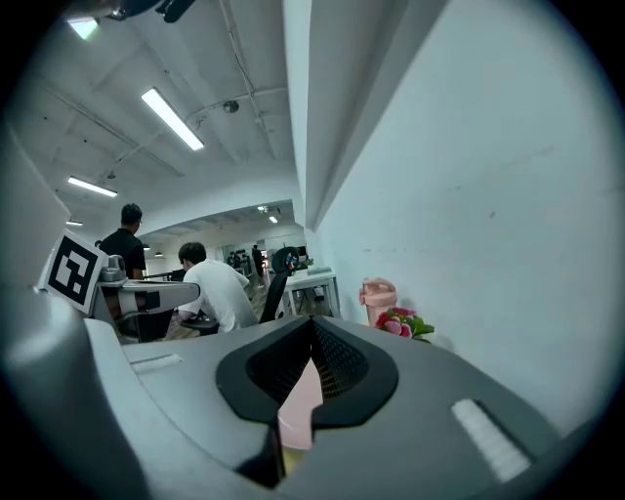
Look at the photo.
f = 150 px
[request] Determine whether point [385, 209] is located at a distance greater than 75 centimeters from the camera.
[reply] No.
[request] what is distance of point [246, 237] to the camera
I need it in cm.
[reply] 472.9
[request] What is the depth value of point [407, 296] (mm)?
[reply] 334
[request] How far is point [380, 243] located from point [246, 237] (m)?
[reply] 4.960
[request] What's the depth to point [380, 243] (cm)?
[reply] 45.1
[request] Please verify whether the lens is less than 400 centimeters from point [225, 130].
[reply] Yes.
